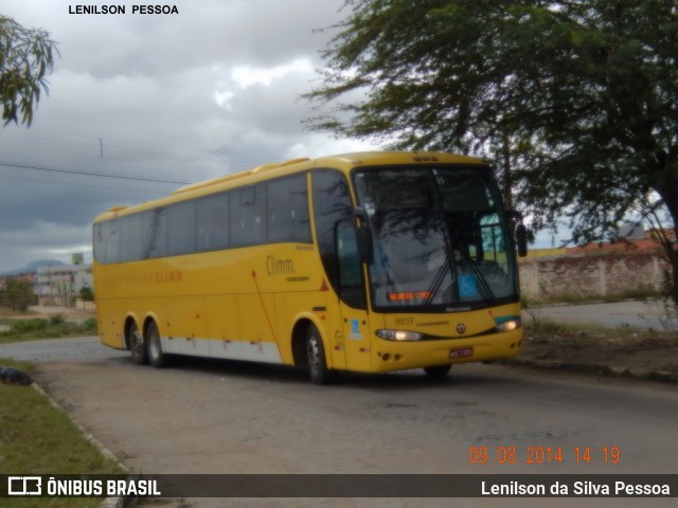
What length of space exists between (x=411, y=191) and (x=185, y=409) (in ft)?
15.4

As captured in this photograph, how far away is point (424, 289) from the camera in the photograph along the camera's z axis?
45.7 feet

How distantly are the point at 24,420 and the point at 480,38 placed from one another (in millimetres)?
8927

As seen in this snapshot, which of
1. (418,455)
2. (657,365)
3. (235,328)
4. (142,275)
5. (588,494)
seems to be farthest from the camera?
(142,275)

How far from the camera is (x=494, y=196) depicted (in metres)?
14.9

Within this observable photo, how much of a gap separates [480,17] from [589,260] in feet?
104

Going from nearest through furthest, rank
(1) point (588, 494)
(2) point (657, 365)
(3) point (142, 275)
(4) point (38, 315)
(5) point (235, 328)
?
(1) point (588, 494), (2) point (657, 365), (5) point (235, 328), (3) point (142, 275), (4) point (38, 315)

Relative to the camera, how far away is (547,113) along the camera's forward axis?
1612 cm

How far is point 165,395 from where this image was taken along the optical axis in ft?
51.5

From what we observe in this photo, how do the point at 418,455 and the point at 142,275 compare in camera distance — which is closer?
the point at 418,455

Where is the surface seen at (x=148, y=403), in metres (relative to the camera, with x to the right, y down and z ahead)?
(-2.94, 2.32, 14.58)

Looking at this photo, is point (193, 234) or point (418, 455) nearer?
point (418, 455)

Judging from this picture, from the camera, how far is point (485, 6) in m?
15.2

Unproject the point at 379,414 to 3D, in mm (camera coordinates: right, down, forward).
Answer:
(524, 2063, 12125)

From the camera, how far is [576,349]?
17297mm

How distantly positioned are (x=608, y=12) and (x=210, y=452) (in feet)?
29.0

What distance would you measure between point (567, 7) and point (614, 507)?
10311 mm

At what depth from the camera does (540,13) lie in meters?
13.9

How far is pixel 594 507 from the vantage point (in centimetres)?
712

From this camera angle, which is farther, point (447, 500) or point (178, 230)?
point (178, 230)

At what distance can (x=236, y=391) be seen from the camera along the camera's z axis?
15812 mm

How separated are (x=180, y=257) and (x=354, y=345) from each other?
682 cm

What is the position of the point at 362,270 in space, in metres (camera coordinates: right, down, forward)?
(0.35, 0.24, 13.95)
